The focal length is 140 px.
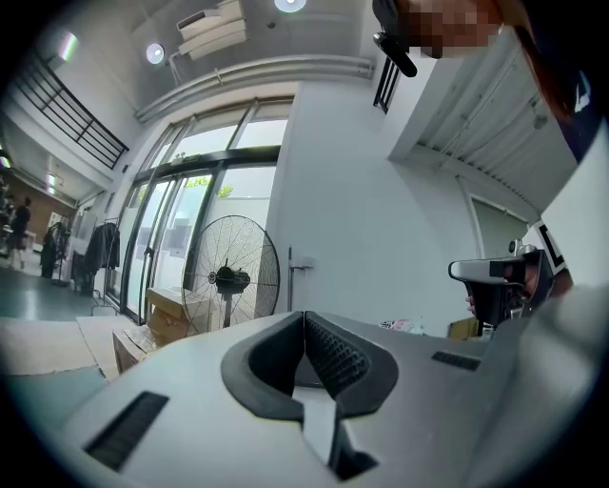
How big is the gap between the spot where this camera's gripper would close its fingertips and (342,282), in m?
1.048

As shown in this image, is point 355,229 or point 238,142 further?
point 238,142

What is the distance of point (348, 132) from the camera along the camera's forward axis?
1.532 metres

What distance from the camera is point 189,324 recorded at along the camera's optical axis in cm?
85.5

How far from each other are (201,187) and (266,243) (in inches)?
62.69

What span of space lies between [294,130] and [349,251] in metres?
1.628

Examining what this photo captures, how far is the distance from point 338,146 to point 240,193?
1337mm

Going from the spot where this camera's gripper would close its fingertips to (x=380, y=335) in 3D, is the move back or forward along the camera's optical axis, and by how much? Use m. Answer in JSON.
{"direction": "back", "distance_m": 0.046}

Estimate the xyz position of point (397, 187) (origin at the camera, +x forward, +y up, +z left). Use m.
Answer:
(1.307, 0.564, -0.985)

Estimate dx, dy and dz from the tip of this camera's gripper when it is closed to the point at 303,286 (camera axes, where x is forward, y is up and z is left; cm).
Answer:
(96.5, -29.5, 1.1)

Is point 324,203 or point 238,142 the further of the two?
point 238,142

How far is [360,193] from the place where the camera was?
1.283 m

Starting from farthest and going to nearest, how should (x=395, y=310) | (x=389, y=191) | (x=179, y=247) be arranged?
(x=179, y=247) → (x=389, y=191) → (x=395, y=310)

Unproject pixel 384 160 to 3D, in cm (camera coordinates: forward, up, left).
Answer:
(140.0, 92.3, -93.4)

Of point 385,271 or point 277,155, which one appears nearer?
point 385,271

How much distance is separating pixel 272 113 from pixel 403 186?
2.696 meters

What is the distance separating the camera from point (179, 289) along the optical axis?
1.236 m

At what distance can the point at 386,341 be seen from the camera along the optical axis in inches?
2.25

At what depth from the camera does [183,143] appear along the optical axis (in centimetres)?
217.0

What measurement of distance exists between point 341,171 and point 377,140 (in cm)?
79.8

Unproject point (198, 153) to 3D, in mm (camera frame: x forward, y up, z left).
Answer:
(1891, 1468, 1768)

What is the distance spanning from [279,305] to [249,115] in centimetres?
329.6

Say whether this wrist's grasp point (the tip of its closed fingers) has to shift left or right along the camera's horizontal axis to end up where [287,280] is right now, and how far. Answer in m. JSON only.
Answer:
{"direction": "left", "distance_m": 0.126}

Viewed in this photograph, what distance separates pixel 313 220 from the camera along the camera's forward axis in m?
1.216

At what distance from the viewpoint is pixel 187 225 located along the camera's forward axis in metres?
1.638

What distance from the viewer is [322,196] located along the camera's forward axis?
50.30 inches

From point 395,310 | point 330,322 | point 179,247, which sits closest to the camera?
point 330,322
